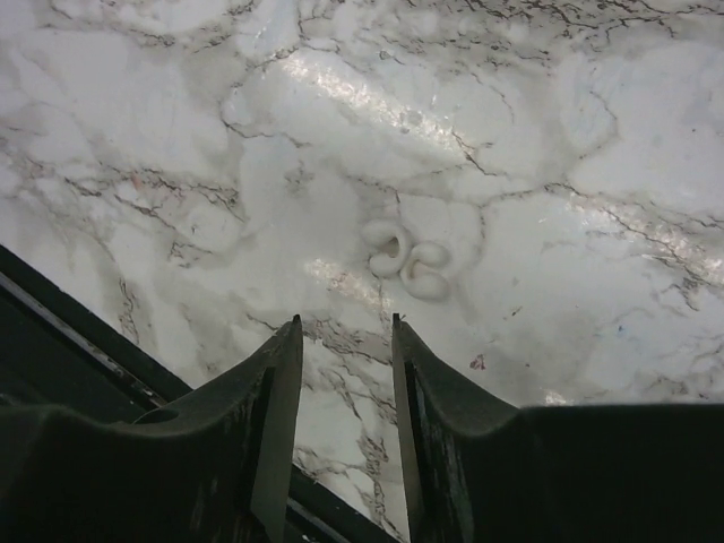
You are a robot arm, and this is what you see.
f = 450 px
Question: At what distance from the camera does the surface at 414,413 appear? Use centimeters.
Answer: 8.8 centimeters

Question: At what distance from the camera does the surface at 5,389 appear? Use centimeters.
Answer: 31.0 centimeters

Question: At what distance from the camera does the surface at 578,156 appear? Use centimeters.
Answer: 19.3 centimeters

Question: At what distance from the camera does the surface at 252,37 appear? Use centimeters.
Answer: 23.1 centimeters

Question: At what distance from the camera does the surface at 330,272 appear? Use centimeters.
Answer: 23.2 centimeters

